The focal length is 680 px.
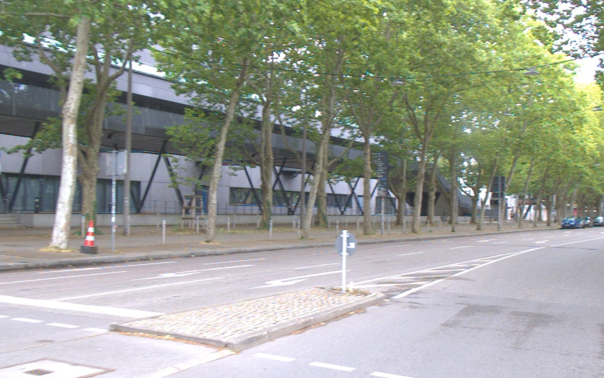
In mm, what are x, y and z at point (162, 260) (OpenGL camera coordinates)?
(-4397, -2157, -21453)

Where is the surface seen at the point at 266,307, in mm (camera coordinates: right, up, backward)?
(-510, -1597, -9578)

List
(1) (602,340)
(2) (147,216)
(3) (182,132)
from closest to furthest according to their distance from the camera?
(1) (602,340) < (3) (182,132) < (2) (147,216)

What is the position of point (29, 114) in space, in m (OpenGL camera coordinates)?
(-13.99, 3.62, -35.23)

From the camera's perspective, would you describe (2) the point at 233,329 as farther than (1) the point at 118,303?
No

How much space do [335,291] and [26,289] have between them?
5800mm

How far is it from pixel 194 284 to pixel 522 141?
49265mm

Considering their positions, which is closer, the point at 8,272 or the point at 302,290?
the point at 302,290

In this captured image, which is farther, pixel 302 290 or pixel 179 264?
pixel 179 264

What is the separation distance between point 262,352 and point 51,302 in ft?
17.0

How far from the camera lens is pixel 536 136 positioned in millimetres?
56566

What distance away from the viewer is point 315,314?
9.24m

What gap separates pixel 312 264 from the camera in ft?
64.1

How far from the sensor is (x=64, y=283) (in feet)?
45.8

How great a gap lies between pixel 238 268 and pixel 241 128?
23.9 meters

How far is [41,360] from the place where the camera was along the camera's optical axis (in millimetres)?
6493

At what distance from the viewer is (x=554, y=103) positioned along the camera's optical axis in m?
63.5

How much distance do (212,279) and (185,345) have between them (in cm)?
749

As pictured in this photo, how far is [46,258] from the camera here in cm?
1930

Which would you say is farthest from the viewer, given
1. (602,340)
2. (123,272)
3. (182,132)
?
(182,132)

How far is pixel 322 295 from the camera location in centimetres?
1107

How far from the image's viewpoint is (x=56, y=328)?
27.6 ft

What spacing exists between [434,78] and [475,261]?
1697 cm
